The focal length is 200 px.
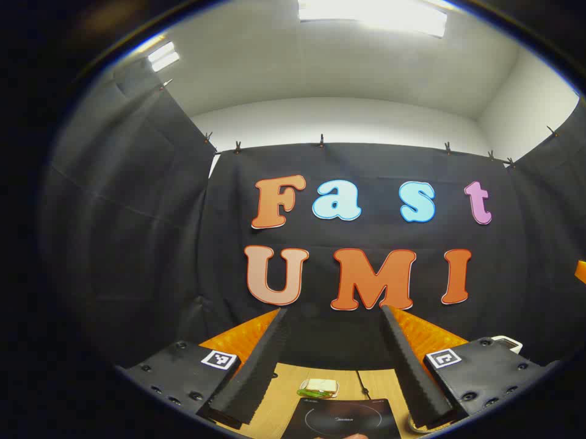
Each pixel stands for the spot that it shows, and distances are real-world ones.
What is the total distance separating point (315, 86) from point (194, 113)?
2.169m

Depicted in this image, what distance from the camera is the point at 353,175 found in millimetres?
947

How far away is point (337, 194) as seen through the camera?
0.915 m

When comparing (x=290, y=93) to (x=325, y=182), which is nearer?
(x=325, y=182)

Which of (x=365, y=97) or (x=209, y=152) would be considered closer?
(x=209, y=152)

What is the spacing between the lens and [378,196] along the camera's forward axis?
2.813 feet

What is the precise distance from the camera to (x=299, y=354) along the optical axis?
0.712m

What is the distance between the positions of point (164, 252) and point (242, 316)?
0.509 meters

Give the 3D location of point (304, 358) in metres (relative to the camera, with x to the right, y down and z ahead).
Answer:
(0.014, 0.743, 0.696)

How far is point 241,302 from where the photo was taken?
0.869m

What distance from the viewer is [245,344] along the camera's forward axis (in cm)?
9.3

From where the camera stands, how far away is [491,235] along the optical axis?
1.864ft

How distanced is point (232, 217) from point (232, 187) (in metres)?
0.220

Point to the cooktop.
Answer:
(346, 417)

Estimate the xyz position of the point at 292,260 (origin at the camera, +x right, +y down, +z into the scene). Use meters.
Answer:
(-0.005, 0.206, 0.845)

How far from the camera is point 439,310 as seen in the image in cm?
56.0

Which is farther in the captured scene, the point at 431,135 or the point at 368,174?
the point at 431,135

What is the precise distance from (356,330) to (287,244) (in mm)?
541
